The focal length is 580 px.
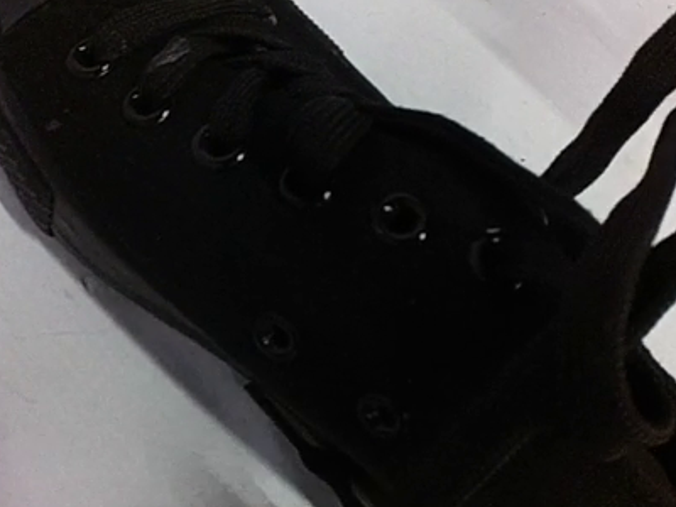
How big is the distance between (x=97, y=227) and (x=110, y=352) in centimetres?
3.2

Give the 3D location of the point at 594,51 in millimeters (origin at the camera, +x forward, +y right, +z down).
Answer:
(279, 139, -110)

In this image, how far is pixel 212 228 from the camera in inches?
3.60

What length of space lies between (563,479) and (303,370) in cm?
4.4

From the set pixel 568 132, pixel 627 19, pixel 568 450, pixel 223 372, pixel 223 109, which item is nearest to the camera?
pixel 568 450

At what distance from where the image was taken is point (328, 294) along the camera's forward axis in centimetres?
8.8

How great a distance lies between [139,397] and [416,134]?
3.05 inches

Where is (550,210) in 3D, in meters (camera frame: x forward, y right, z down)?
(0.085, 0.033, -0.007)

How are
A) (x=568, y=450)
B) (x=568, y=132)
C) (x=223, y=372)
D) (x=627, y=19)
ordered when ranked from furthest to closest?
(x=627, y=19)
(x=568, y=132)
(x=223, y=372)
(x=568, y=450)

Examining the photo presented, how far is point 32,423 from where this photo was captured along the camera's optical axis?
10.3 centimetres

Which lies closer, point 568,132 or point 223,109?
point 223,109

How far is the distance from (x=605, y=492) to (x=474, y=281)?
0.039 meters

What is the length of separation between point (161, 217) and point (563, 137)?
0.183 m

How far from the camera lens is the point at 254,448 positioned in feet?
0.388

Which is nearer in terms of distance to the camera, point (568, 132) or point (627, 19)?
point (568, 132)

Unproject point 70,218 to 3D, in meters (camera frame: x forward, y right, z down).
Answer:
(0.104, -0.052, -0.007)

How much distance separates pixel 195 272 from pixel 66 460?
5.0 centimetres

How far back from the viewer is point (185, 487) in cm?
10.9

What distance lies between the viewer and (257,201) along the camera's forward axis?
0.091 meters

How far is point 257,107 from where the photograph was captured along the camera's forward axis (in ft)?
0.321

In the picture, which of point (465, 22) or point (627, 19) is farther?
point (627, 19)

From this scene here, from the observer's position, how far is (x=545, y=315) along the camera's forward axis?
8.3cm

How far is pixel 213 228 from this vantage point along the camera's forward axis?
0.300 ft
